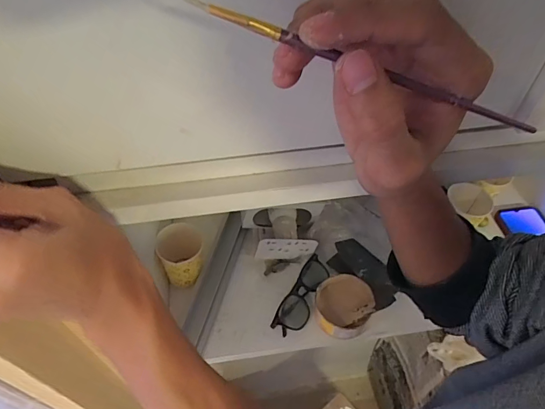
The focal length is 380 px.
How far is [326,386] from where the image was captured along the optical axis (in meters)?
1.901

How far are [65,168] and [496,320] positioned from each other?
353 mm

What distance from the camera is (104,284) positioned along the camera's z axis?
22.6 centimetres

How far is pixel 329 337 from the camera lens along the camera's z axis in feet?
1.847

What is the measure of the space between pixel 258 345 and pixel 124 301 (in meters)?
0.357

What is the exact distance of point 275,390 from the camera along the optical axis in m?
1.852

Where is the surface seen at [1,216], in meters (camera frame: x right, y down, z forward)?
(-0.141, 0.006, 0.201)

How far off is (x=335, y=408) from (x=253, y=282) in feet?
3.010

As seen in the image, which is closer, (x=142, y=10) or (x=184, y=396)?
(x=142, y=10)

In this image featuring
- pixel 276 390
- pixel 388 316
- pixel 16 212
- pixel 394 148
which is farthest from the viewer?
pixel 276 390

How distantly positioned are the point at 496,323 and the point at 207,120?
291 mm

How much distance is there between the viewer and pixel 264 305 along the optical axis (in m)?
0.594

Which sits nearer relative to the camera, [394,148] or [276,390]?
[394,148]

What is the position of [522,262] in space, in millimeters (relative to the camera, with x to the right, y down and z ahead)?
(219, 51, 334)

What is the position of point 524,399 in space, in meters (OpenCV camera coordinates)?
(0.182, 0.141, 0.277)

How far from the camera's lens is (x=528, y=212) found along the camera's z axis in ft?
2.295

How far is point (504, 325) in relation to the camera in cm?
32.4

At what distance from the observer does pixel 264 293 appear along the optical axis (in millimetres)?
609

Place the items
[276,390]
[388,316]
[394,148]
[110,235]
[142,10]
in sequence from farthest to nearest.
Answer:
[276,390], [388,316], [110,235], [142,10], [394,148]

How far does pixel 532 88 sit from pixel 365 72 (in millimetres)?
187

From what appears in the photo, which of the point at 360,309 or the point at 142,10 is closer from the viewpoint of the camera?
the point at 142,10

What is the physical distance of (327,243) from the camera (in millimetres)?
657

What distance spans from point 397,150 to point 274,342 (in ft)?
1.522
